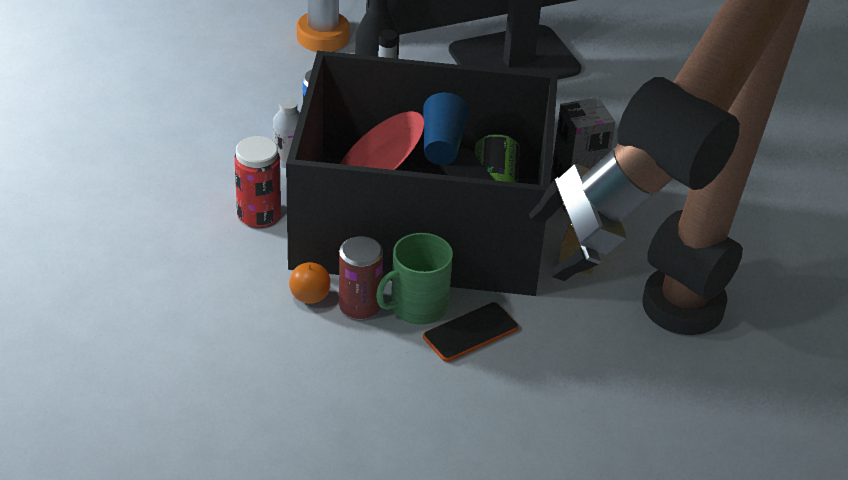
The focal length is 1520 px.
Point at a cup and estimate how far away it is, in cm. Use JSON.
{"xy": [443, 127], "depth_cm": 239.1}
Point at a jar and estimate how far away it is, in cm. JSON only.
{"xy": [258, 181], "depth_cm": 243.7}
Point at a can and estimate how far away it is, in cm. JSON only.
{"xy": [360, 277], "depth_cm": 229.6}
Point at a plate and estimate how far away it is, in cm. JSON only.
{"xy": [387, 142], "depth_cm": 250.6}
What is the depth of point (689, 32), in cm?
299.8
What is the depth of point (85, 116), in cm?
270.9
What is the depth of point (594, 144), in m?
2.490
